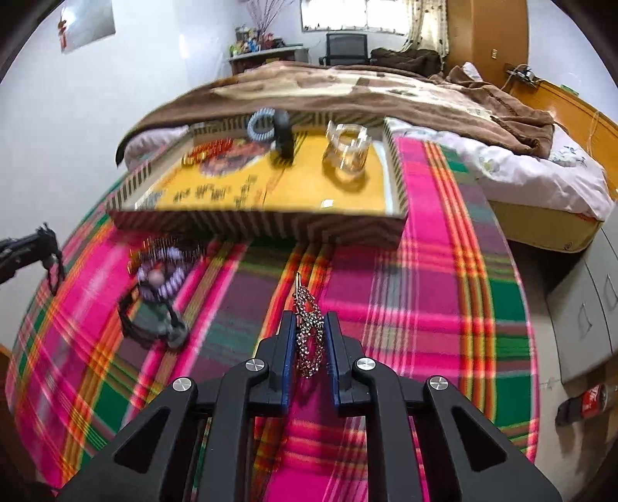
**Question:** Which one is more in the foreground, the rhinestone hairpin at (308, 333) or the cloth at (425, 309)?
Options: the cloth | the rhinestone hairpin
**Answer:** the rhinestone hairpin

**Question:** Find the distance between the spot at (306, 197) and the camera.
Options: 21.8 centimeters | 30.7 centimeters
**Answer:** 21.8 centimeters

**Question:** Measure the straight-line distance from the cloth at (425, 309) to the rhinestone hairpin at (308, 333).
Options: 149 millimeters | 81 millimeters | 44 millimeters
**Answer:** 81 millimeters

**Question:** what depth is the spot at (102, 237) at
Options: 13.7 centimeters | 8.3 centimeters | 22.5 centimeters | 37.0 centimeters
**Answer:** 22.5 centimeters

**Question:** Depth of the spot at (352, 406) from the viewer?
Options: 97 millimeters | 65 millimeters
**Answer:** 65 millimeters

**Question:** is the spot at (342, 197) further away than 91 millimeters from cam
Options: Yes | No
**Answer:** Yes

